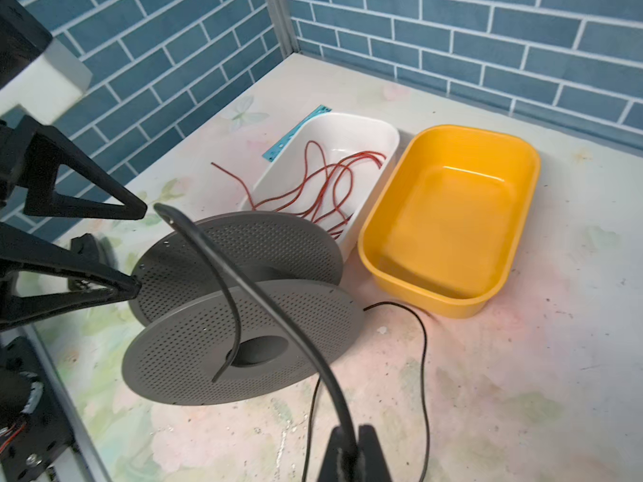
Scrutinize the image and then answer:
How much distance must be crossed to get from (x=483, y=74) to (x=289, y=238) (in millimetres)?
484

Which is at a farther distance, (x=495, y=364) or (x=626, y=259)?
(x=626, y=259)

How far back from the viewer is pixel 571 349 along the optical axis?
0.309 meters

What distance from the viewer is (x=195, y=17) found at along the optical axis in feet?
2.266

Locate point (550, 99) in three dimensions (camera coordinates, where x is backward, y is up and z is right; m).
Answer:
(-0.488, 0.209, 0.364)

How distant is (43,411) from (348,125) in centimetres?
54.5

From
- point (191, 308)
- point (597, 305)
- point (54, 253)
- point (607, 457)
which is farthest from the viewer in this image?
point (597, 305)

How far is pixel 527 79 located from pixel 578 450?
488 millimetres

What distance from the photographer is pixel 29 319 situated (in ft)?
0.663

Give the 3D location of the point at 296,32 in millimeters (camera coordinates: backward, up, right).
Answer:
(-820, 474, -56)

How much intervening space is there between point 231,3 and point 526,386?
0.839 meters

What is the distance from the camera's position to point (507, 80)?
20.49 inches

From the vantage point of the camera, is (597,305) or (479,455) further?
(597,305)

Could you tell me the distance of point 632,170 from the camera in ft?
1.327

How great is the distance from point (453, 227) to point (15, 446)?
595mm

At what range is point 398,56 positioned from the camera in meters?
0.651

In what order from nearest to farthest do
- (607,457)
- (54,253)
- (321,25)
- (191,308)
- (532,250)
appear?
1. (54,253)
2. (191,308)
3. (607,457)
4. (532,250)
5. (321,25)

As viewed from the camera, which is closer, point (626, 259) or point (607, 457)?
point (607, 457)

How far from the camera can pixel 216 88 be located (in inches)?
30.62

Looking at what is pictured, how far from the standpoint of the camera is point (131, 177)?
28.69 inches

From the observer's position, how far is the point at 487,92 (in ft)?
1.835

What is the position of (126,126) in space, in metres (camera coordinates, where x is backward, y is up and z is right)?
(-0.683, 0.207, -0.379)

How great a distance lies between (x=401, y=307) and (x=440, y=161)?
22.5 centimetres
